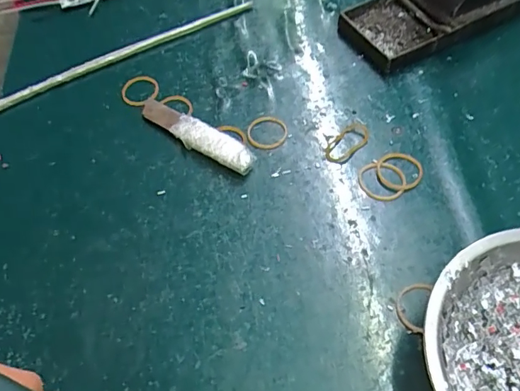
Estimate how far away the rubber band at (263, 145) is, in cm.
31.9
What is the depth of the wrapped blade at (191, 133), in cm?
32.2
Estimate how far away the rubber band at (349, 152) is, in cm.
31.4
